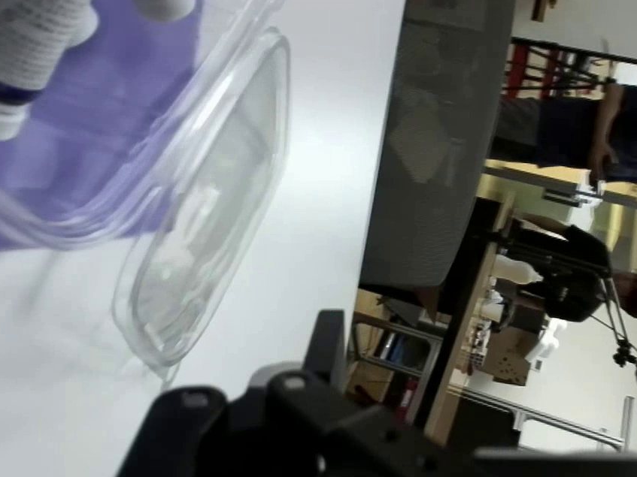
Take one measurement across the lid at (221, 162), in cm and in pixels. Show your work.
True size ~ 20.7 cm
Edge pixels: (131, 348), (283, 37)
Apparent size = sqrt((283 - 131)**2 + (348 - 37)**2) = 346 px
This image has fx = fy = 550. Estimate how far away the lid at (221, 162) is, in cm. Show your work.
Depth = focal length * true size / apparent size = 550 * 20.7 / 346 = 32.9 cm
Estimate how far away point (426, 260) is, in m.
0.737
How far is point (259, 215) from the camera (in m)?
0.381
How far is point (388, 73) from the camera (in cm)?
56.6
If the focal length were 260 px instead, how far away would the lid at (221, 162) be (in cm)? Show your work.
Depth = focal length * true size / apparent size = 260 * 20.7 / 346 = 15.6 cm
